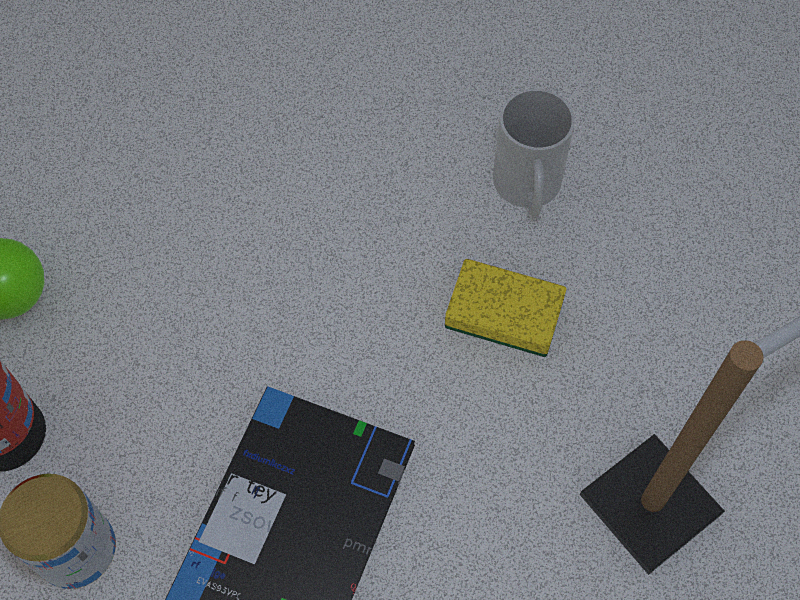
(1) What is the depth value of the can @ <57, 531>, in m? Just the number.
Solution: 0.949
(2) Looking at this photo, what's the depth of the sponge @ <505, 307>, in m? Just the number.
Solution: 1.127
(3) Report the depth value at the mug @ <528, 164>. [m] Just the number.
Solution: 1.137
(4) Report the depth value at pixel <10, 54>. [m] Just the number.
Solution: 1.304
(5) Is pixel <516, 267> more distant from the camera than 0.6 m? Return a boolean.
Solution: True
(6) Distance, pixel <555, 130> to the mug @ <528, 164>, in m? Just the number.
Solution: 0.071
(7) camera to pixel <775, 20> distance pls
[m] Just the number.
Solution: 1.316
